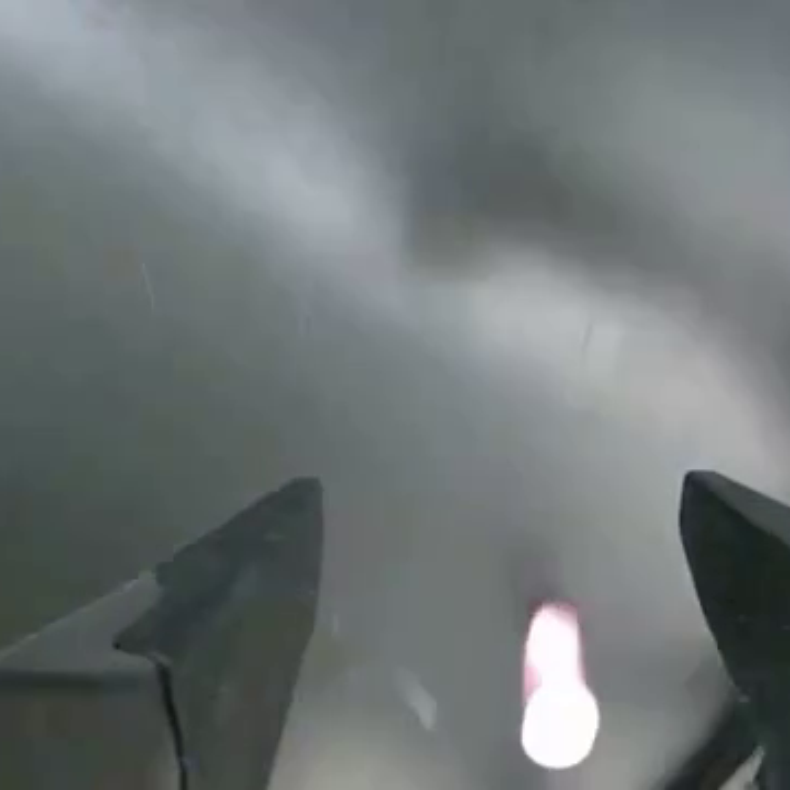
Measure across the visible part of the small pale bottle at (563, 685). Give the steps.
True size: about 2.6 cm
Edges: (523, 685), (587, 685)
Apparent size = 587 - 523 = 64 px
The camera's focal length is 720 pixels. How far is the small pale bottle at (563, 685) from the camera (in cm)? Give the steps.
Distance = focal length * true size / apparent size = 720 * 2.6 / 64 = 29.2 cm
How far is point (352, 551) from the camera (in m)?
0.336
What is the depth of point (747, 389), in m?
0.288
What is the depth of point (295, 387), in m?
0.316
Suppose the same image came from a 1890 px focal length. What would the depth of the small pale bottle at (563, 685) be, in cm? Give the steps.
Distance = focal length * true size / apparent size = 1890 * 2.6 / 64 = 76.8 cm
